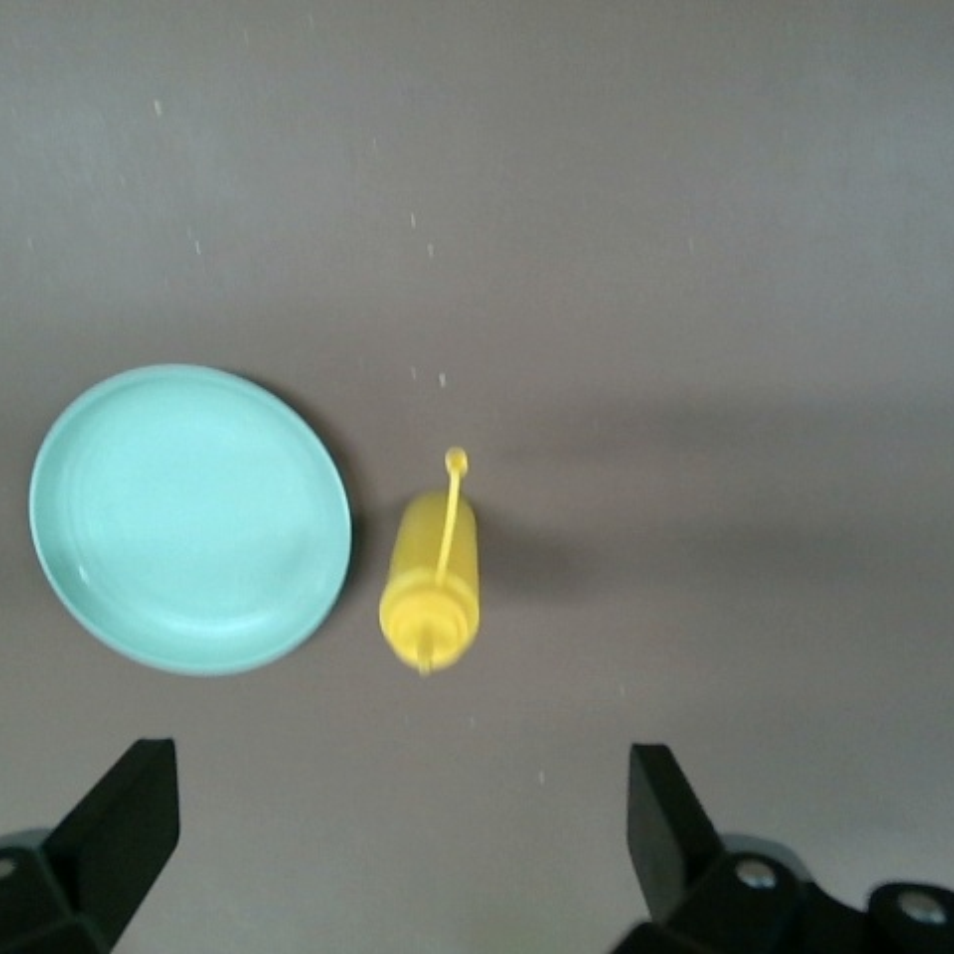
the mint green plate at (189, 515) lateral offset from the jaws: left by 0.161 m
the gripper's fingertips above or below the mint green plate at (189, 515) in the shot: below
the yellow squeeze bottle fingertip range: 0.191 m
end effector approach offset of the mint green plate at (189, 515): 0.334 m
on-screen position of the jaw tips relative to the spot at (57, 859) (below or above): above
